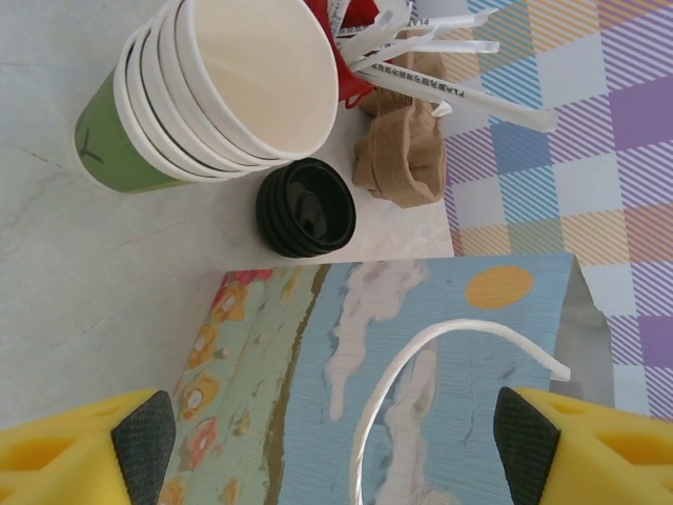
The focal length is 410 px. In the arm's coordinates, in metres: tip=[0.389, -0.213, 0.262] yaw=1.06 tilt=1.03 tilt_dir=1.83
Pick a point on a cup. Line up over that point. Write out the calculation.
Cup: pixel (260, 53)
Where the gripper would land: (22, 362)
Offset right in the image ~ 0.044 m
Offset up in the image ~ 0.157 m
Image right, in the arm's axes = (cos(yaw), sin(yaw)) = (cos(1.06), sin(1.06)) = (0.489, 0.872)
Image up, in the arm's axes = (-sin(yaw), cos(yaw)) = (-0.872, 0.489)
Move = offset right * image right + offset up * image up = 0.044 * (0.489, 0.872) + 0.157 * (-0.872, 0.489) = (-0.115, 0.115) m
New position = tip + move = (0.389, -0.213) + (-0.115, 0.115) = (0.274, -0.098) m
Length of the move = sqrt((-0.115)**2 + 0.115**2) = 0.163 m
Lined up before moving (within 0.02 m)? 0.163 >= 0.02, so no
